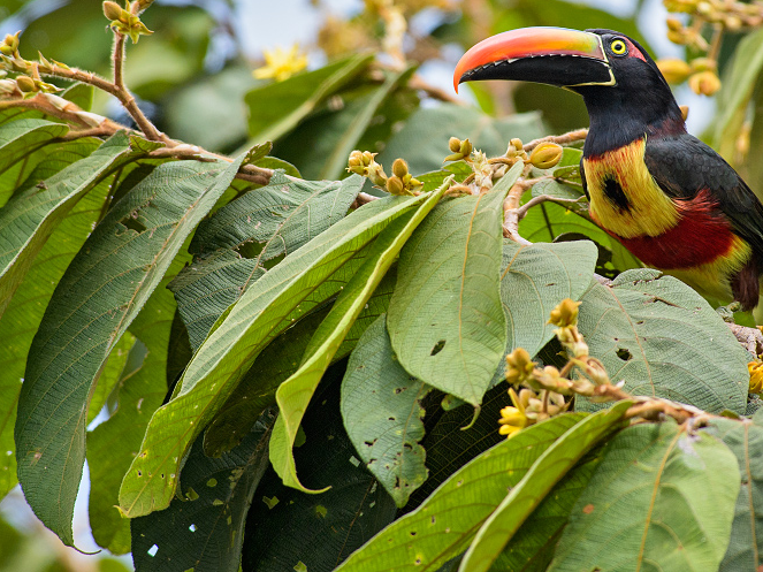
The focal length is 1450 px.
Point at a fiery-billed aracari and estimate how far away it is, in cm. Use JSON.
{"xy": [657, 169], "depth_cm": 115.5}
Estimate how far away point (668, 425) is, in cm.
75.2
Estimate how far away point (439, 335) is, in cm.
79.2
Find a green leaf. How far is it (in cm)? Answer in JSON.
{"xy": [101, 322], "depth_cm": 88.9}
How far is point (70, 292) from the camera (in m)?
0.91
